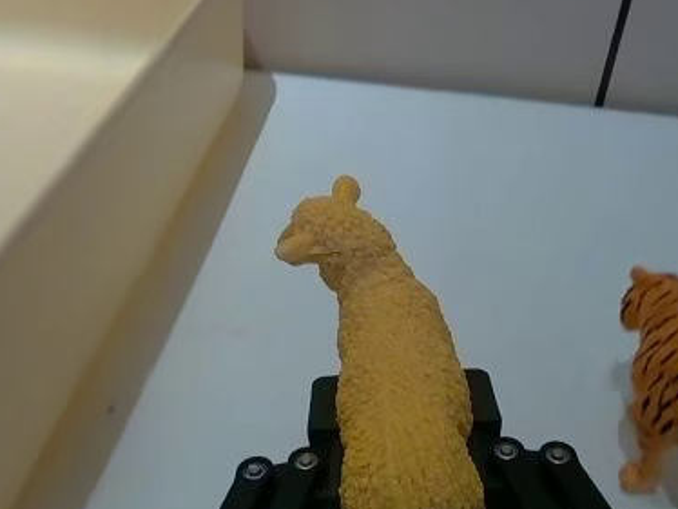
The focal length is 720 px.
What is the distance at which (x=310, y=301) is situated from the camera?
0.888ft

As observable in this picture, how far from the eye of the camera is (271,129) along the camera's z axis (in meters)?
0.347

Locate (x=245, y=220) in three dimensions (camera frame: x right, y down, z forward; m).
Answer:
(-0.039, -0.014, 0.301)

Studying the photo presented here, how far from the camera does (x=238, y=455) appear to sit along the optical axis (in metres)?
0.224

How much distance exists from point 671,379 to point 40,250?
16.6 centimetres

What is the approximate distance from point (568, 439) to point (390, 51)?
24.2 cm

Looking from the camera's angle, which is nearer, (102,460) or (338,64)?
(102,460)

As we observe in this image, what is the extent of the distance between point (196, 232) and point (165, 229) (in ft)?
0.045

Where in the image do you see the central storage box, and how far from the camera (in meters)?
(80, 209), 0.201 meters

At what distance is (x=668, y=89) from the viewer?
37.6 cm

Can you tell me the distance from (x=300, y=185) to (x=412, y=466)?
195 millimetres

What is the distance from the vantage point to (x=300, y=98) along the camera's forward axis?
1.204ft

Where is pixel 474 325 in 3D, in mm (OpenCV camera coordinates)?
(51, 27, 266)

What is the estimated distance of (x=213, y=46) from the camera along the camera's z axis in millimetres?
294

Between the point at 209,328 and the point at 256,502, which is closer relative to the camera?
the point at 256,502

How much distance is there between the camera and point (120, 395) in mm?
240

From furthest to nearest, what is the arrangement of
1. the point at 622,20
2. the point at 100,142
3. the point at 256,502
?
the point at 622,20 > the point at 100,142 > the point at 256,502

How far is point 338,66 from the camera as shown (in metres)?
0.403
